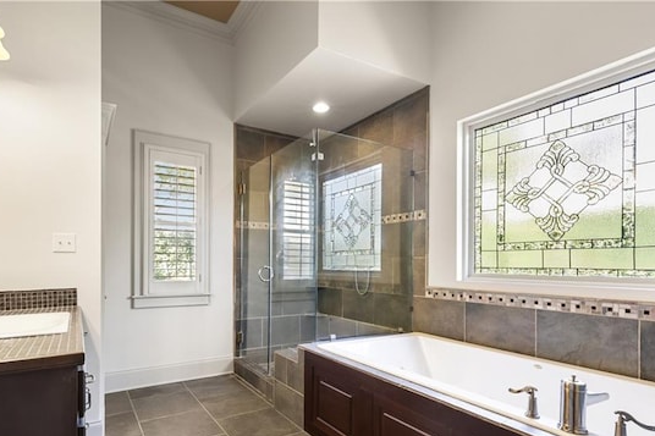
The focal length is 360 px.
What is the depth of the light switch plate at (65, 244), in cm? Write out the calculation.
Opposite edges: (52, 243), (76, 243)
Real size ≈ 13.6 cm
Size in pixels = 76 - 52 = 24 px
Depth = focal length · real size / size in pixels = 360 · 13.6 / 24 = 204.0 cm
